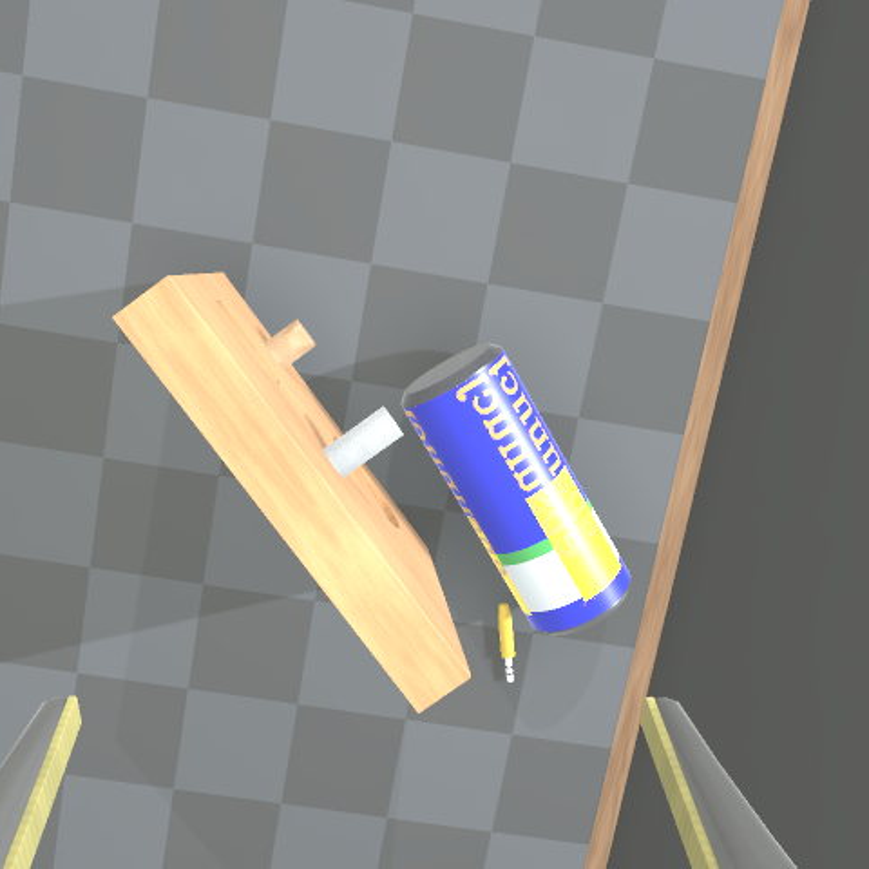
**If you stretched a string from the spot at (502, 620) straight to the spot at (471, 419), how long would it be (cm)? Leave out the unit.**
12.3

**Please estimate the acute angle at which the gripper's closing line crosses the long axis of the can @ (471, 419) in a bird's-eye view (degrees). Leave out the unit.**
59

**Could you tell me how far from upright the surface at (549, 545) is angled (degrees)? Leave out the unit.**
87

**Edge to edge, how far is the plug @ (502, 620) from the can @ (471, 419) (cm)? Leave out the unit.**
1.2

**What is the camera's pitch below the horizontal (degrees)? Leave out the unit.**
78

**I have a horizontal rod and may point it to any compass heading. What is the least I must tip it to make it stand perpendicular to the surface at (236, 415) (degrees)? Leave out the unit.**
90

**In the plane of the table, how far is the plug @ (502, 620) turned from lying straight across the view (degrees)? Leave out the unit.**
85

